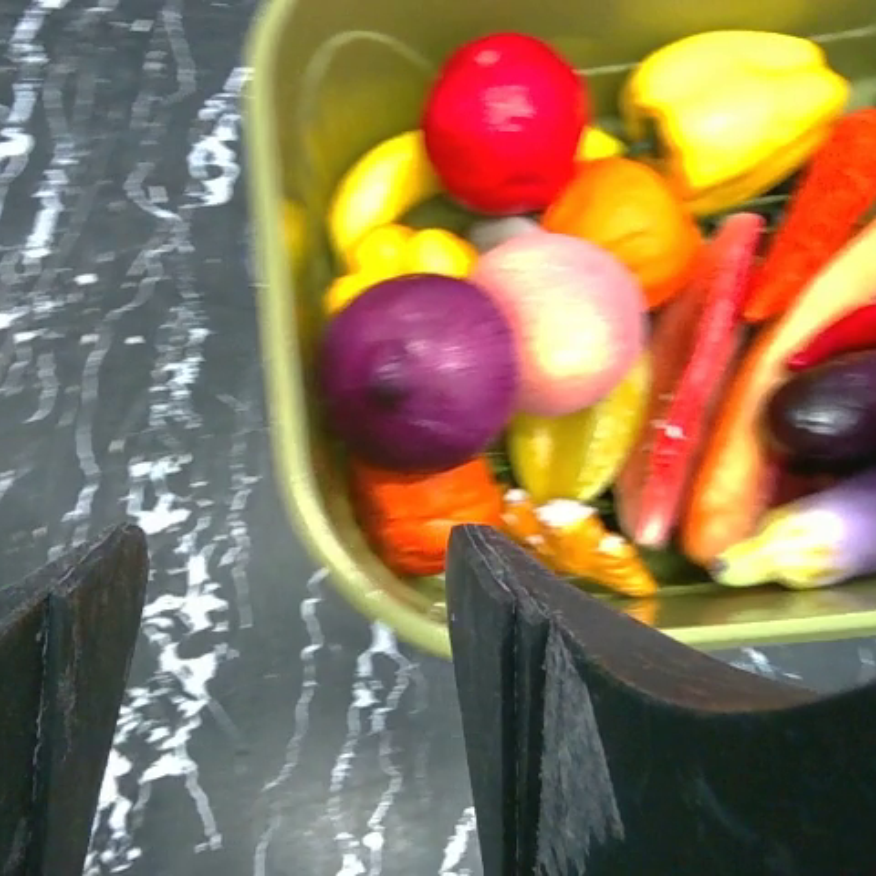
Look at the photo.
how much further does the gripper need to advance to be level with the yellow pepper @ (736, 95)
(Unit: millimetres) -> about 254 mm
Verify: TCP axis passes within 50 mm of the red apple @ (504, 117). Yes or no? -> no
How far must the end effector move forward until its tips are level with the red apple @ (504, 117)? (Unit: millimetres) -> about 223 mm
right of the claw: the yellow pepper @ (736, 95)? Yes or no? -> yes
